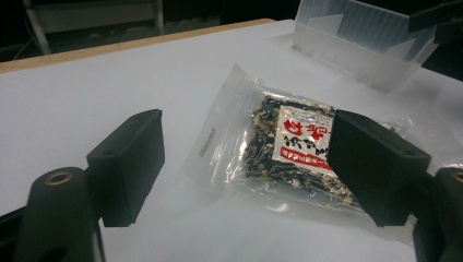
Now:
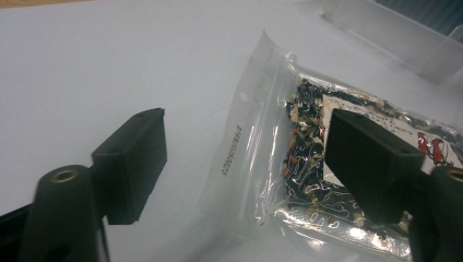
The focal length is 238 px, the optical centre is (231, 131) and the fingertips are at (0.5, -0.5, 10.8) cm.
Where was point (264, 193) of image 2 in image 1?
[229, 168]
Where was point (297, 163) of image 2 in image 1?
[255, 150]
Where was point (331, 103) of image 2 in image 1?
[286, 110]
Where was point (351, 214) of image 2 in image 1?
[290, 180]
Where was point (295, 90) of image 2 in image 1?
[260, 103]
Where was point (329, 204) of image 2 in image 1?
[274, 174]
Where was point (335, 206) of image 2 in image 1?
[279, 175]
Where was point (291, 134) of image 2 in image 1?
[252, 133]
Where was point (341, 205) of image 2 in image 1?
[283, 174]
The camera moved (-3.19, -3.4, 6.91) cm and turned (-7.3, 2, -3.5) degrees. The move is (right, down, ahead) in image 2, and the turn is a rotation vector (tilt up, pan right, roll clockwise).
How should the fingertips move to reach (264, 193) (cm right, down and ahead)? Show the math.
Match in image 1: (229, 168)
Lens distortion: small
Without the rotation = (229, 168) rotated by (7.3, -2, 3.5) degrees = (219, 137)
Parallax in y = 137 - 193 = -56 px
Pixels from centre = 137 - 131 = 6 px
Depth = (focal length * move down - pixels from centre * move ahead) / parallax = (238 * (-3.4) - 6 * 6.91) / (-56) = (-809.2 - 41.46) / (-56) = -850.66 / (-56) = 15.2 cm
Right of the camera = (x - centre x) * depth / focal length = (264 - 231) * 15.2 / 238 = 2.1 cm
Down from the camera = (y - centre y) * depth / focal length = (193 - 131) * 15.2 / 238 = 4.0 cm
Offset = (right, down, depth) - fingertips = (2.1, 4.0, 15.2) - (0.5, -0.5, 10.8) = (1.6, 4.5, 4.4) cm
Would the fingertips close on that exact spot? no
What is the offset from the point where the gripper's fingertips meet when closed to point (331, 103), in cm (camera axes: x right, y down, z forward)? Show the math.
Match in image 1: (286, 110)
Lens distortion: small
Without the rotation = (286, 110) rotated by (7.3, -2, 3.5) degrees = (280, 82)
Parallax in x = 280 - 331 = -51 px
Pixels from centre = 280 - 231 = 49 px
Depth = (focal length * move right - pixels from centre * move ahead) / parallax = (238 * (-3.19) - 49 * 6.91) / (-51) = (-759.22 - 338.59) / (-51) = -1097.81 / (-51) = 21.5 cm
Right of the camera = (x - centre x) * depth / focal length = (331 - 231) * 21.5 / 238 = 9.0 cm
Down from the camera = (y - centre y) * depth / focal length = (103 - 131) * 21.5 / 238 = -2.5 cm
Offset = (right, down, depth) - fingertips = (9.0, -2.5, 21.5) - (0.5, -0.5, 10.8) = (8.5, -2.0, 10.7) cm
Would the fingertips close on that exact spot? no
